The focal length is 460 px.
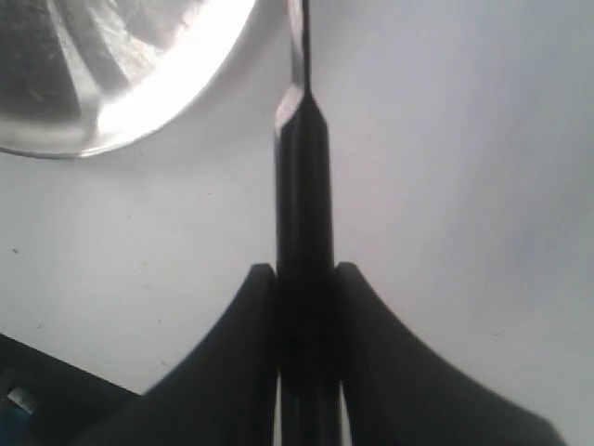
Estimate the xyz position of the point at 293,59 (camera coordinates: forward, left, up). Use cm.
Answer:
(21.5, 0.1, 6.6)

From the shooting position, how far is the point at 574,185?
203 millimetres

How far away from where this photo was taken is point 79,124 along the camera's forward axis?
25.3 centimetres

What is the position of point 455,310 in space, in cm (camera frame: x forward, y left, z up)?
(23.4, -8.1, -5.6)

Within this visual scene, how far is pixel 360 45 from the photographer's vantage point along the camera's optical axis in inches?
8.15

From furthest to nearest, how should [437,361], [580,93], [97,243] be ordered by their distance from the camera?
[97,243] → [580,93] → [437,361]

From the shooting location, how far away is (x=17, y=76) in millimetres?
250

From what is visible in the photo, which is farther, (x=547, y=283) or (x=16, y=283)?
(x=16, y=283)

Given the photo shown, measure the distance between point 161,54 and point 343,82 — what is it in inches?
3.51

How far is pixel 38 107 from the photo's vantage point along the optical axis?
25.4 cm

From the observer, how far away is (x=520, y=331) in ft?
0.752

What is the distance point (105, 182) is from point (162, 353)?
11.3 cm

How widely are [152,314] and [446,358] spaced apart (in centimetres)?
17.3

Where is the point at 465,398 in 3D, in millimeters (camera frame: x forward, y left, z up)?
(63, -23, -27)

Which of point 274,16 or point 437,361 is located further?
point 274,16

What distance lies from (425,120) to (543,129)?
4.9cm

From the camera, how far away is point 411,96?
20.8 centimetres

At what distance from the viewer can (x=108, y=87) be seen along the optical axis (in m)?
0.238

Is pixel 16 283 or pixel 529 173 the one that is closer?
pixel 529 173

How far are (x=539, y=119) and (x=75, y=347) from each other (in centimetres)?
30.4

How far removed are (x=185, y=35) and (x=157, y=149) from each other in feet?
0.205

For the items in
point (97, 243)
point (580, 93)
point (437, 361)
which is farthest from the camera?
point (97, 243)

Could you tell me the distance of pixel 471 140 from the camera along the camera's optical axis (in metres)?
0.208
